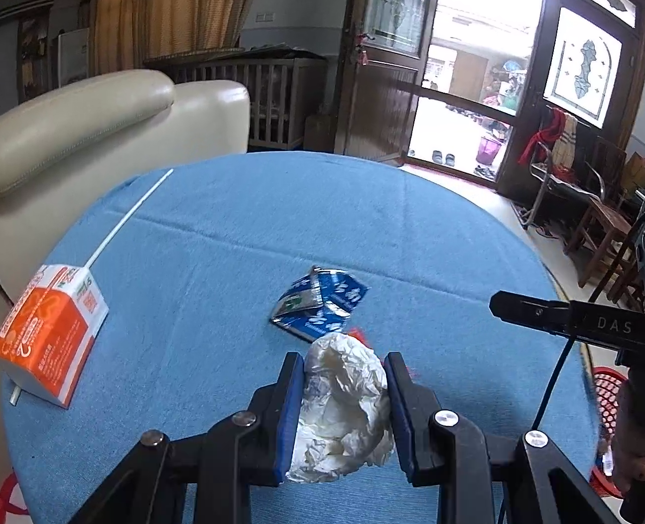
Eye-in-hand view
From this vantage point, how far off is the flattened blue carton at (321, 303)? Tell me briefly. -> It's 31.0 centimetres away.
camera to the blue tablecloth at (241, 220) distance pls
Tell me briefly. -> Somewhere near 46.6 centimetres.
How far apart, point to point, are the blue tablecloth at (241, 220) and point (115, 215)? Tell me briefly. -> It comes to 25.1 centimetres.
what's the real distance the long white straw at (126, 217) to point (567, 188)
Tell me briefly. -> About 236.9 centimetres apart.
quick q: the crumpled white wrapper at (346, 410) under 5.4 centimetres from the cam? Reply YES or NO. -> NO
